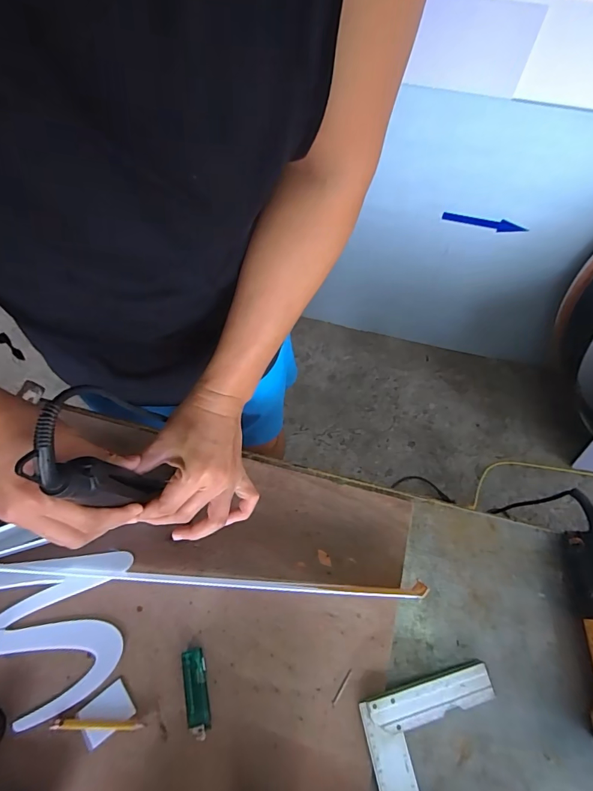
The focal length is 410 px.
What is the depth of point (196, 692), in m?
0.435
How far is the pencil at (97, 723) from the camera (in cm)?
42.6
